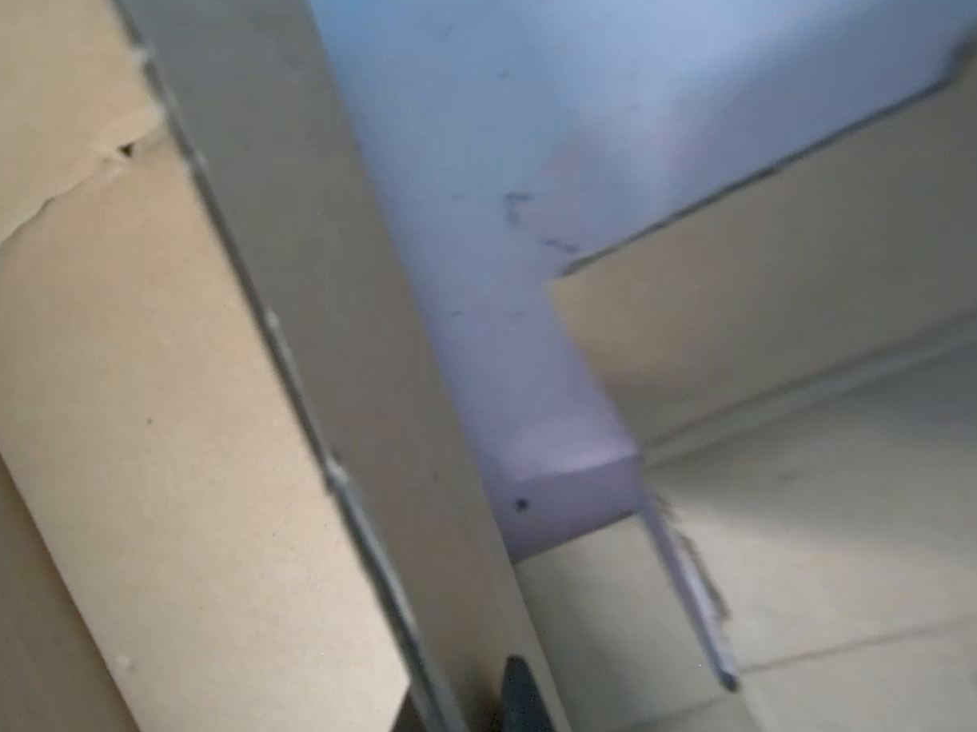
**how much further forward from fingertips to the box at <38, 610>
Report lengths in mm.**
Around 53 millimeters forward.

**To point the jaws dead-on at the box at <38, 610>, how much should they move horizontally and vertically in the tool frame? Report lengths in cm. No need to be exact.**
You'd move 12 centimeters left and 4 centimeters down.

